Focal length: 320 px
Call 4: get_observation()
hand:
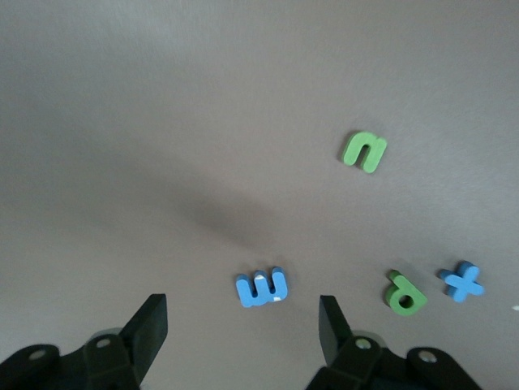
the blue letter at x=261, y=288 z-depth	9 inches
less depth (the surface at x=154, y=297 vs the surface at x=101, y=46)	the surface at x=154, y=297
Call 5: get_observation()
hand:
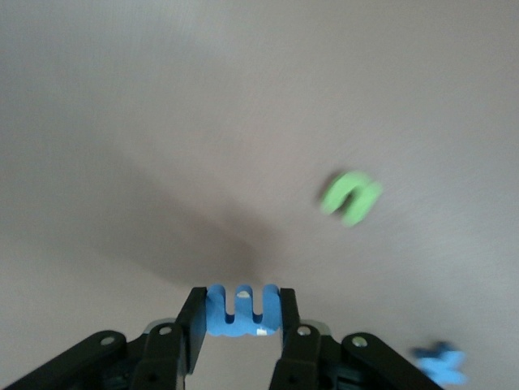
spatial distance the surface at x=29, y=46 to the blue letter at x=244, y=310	7 inches
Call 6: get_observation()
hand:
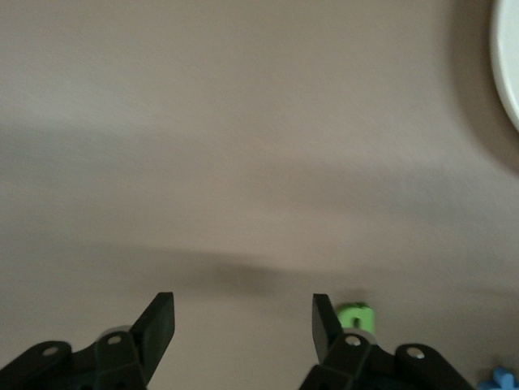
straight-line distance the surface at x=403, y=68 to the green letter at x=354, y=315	7 inches
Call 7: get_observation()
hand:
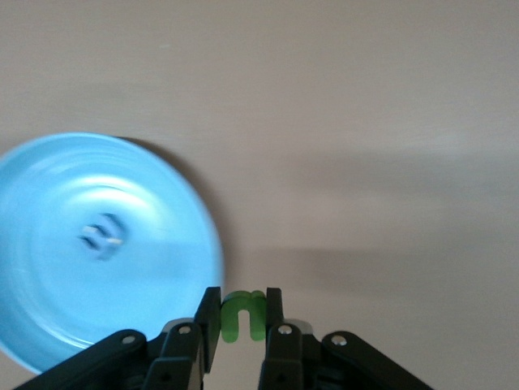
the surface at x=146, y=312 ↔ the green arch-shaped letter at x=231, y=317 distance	5 inches
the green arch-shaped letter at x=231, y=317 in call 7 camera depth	6 inches
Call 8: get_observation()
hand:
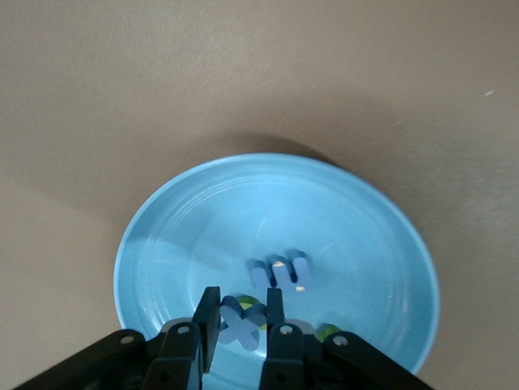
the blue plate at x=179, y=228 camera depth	8 inches
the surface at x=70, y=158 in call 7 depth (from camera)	9 inches
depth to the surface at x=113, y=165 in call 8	8 inches
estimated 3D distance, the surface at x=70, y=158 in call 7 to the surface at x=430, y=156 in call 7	11 inches
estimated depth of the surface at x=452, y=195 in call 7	9 inches
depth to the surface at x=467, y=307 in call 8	8 inches
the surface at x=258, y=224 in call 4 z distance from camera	9 inches
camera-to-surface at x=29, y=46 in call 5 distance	6 inches
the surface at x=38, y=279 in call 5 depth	7 inches
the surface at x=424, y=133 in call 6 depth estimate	8 inches
